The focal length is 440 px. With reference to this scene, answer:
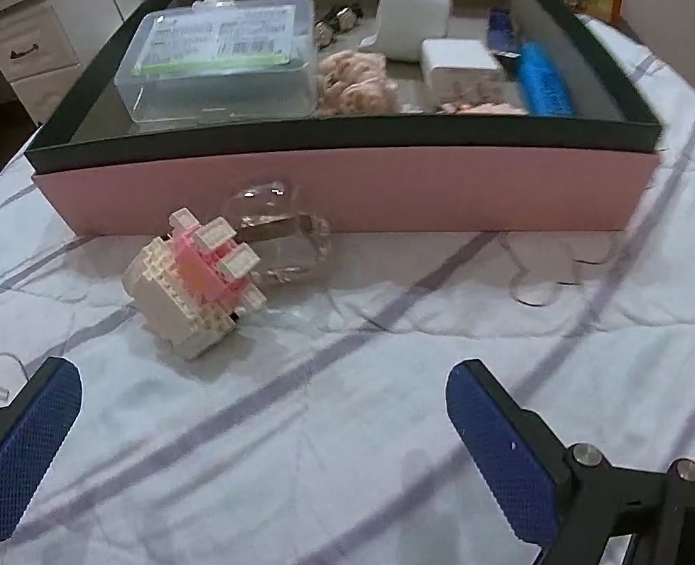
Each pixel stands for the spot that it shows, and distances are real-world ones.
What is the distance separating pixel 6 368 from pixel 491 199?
8.92 inches

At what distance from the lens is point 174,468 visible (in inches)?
5.35

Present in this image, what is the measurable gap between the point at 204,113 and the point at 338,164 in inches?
2.75

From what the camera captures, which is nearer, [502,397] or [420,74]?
[502,397]

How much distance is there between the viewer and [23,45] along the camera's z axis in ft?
2.521

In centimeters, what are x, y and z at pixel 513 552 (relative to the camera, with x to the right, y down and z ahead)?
(5.8, 8.8, 11.6)

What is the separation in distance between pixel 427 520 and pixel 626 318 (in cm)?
11.1

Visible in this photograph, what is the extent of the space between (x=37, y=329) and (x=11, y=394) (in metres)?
0.035

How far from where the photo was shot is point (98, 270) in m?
0.184

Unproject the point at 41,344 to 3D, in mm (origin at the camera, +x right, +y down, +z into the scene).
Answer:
(-135, 32, 161)

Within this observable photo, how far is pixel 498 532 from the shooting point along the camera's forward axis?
4.75 inches

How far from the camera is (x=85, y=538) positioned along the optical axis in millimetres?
118

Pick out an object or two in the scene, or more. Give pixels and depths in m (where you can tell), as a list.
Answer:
- pink-and-white block toy (194, 288): 0.142 m
- clear plastic case (223, 61)
- white holder (403, 23): 0.226 m

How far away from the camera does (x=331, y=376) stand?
0.155 metres

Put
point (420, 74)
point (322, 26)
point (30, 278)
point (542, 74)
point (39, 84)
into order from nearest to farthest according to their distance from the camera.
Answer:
point (30, 278) < point (542, 74) < point (420, 74) < point (322, 26) < point (39, 84)

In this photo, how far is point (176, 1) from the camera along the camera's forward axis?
28.4cm

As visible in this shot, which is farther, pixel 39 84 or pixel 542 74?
pixel 39 84

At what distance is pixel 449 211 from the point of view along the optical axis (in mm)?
175
